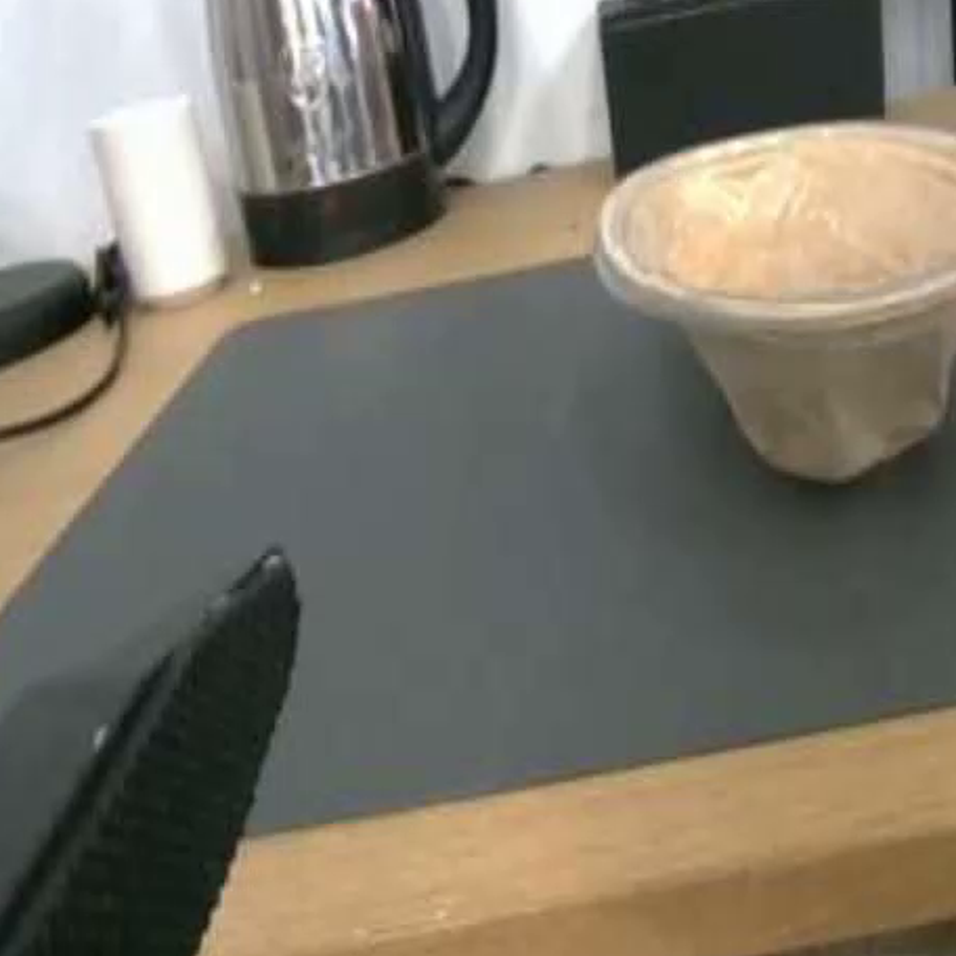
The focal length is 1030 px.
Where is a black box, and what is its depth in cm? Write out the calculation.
Pixel: (770, 53)
Edges: (607, 87), (881, 33)
Size in the image = √((881 - 607)² + (87 - 33)²) = 279 px
Actual size ≈ 19.6 cm
Distance from the camera = focal length · actual size / size in the image = 1030 · 19.6 / 279 = 72.4 cm
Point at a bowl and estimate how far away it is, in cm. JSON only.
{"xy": [827, 256], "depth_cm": 44.0}
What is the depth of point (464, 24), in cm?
80.6
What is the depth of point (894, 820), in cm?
22.9
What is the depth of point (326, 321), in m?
0.601
